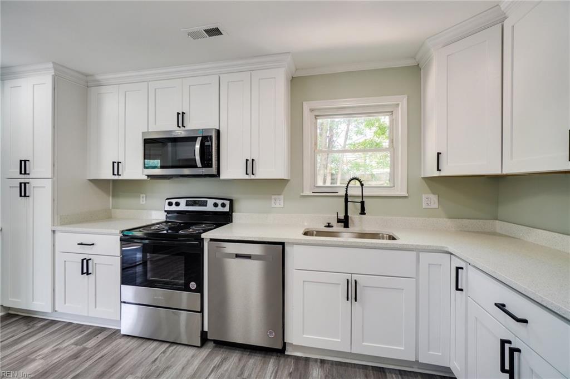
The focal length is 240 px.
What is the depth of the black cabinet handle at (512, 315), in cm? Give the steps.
Edges: (495, 302), (526, 324)
Real span ≈ 15.9 cm
Span in pixels = √((526 − 495)² + (324 − 302)²) = 38 px
Depth = focal length × real span ÷ span in pixels = 240 × 15.9 ÷ 38 = 100.4 cm
